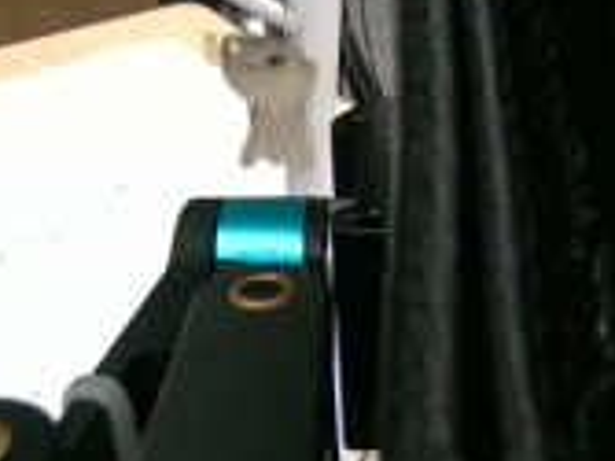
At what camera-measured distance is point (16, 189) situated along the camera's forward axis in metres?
0.524

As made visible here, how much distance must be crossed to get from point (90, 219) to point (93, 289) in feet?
0.206

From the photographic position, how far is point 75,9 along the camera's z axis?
6.931 feet

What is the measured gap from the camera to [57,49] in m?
0.692

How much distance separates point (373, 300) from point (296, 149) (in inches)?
8.86

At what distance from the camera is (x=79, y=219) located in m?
0.500

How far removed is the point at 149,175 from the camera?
53.6 centimetres

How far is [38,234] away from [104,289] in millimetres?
67

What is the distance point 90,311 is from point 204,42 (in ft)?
1.128

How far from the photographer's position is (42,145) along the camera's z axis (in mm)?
561

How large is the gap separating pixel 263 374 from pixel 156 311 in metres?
0.021

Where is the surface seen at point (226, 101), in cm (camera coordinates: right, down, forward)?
(-5.8, -9.7, 61.0)

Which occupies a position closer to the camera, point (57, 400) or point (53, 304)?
point (57, 400)

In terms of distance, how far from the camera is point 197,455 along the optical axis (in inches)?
2.33

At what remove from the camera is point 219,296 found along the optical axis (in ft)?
0.252

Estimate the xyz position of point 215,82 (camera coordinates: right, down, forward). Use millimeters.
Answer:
(-69, -115, 633)

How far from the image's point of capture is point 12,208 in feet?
1.668

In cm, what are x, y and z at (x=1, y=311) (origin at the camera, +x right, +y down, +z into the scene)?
(-15.7, 4.2, 44.0)
